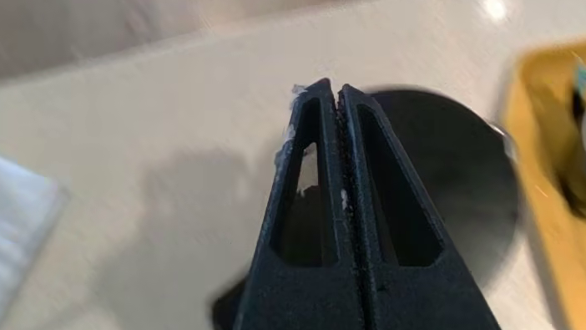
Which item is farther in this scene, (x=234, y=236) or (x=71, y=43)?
(x=71, y=43)

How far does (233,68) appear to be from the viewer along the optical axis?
0.526 meters

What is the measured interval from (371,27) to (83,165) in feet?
1.024

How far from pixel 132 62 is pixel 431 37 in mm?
300

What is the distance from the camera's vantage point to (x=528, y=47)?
498 millimetres

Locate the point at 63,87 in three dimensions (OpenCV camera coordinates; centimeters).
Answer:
(-23.7, -8.0, 53.9)

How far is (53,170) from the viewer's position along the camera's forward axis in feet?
1.693

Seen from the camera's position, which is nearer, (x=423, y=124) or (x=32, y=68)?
(x=423, y=124)

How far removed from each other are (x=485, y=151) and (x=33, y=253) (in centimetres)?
41.2

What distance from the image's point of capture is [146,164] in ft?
1.669

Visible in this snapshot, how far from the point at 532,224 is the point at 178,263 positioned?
30.5 cm

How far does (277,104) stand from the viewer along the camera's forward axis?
510 mm

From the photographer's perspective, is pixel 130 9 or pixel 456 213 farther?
pixel 130 9

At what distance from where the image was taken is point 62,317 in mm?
472

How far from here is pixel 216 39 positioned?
0.535m

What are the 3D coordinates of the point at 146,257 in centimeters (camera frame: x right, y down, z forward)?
(-13.1, 8.2, 48.2)

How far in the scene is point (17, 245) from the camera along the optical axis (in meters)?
0.490
